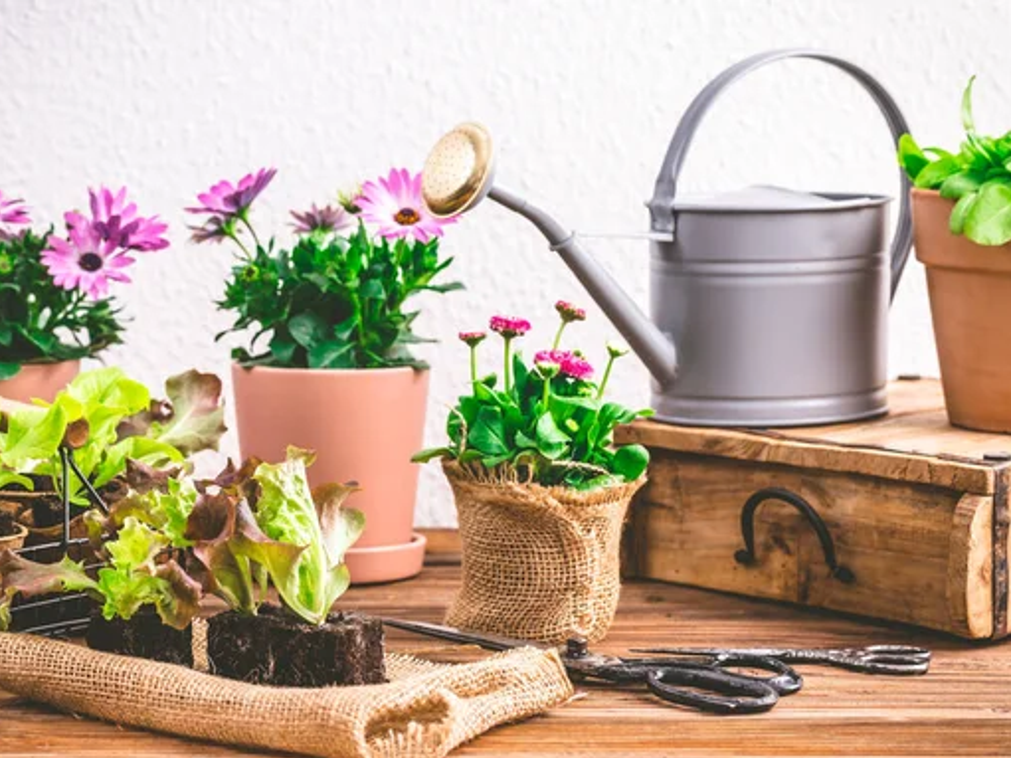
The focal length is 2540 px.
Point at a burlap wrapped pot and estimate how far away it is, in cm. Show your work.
Location: (537, 557)
Edges: (446, 475), (618, 600)
Span in pixels = √((618 − 446)² + (600 − 475)²) = 213 px
True span ≈ 13.1 cm
Distance = focal length × true span / span in pixels = 2540 × 13.1 / 213 = 156.2 cm
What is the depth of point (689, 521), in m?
1.73
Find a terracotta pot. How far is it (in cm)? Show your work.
Location: (347, 448)
Edges: (283, 369), (424, 561)
Span in pixels = √((424 − 283)² + (561 − 369)²) = 238 px
True span ≈ 16.0 cm
Distance = focal length × true span / span in pixels = 2540 × 16.0 / 238 = 170.8 cm
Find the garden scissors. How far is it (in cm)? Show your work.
Location: (653, 673)
Edges: (384, 622), (796, 689)
Span in pixels = √((796 − 384)² + (689 − 622)²) = 417 px
True span ≈ 24.2 cm
Distance = focal length × true span / span in pixels = 2540 × 24.2 / 417 = 147.4 cm
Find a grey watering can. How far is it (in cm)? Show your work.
Location: (733, 280)
Edges: (428, 161), (883, 339)
Span in pixels = √((883 − 428)² + (339 − 161)²) = 489 px
True span ≈ 32.8 cm
Distance = focal length × true span / span in pixels = 2540 × 32.8 / 489 = 170.4 cm
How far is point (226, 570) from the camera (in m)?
1.43
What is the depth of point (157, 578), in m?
1.44
